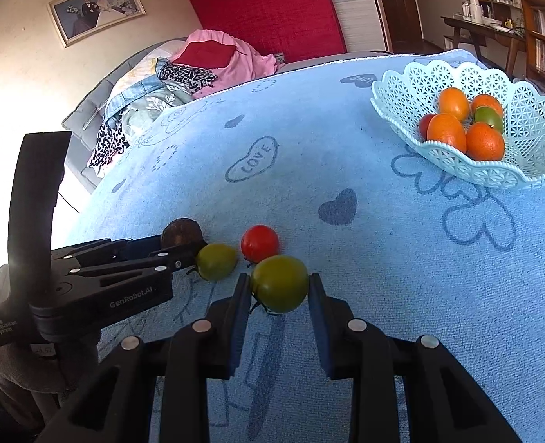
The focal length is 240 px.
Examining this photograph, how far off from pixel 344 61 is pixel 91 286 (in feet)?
1.854

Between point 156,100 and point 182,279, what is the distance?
110.3cm

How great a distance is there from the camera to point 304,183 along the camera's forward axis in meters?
0.215

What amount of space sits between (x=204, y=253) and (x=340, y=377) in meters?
0.136

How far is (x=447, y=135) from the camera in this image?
0.469ft

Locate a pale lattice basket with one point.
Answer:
(531, 129)

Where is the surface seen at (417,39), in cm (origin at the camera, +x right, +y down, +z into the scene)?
(288.1, -365.4, 311.8)

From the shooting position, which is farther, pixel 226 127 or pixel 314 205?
pixel 226 127

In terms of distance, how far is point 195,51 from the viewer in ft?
4.887

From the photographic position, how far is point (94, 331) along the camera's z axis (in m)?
0.085

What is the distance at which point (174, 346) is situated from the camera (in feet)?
0.211

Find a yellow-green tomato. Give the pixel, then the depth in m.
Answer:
(216, 261), 0.173 m

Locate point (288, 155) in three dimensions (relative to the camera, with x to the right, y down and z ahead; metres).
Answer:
(0.017, -0.071, 0.251)

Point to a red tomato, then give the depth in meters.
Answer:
(259, 243), 0.166 meters

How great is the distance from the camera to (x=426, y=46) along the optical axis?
2.768 metres

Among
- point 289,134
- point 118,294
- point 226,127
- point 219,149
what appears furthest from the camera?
point 226,127

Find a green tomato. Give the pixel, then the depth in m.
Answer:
[279, 283], 0.110 m

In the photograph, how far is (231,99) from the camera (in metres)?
0.437

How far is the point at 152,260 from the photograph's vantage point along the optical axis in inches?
5.33

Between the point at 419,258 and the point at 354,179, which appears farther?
the point at 354,179

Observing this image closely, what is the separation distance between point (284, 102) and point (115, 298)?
35.3cm
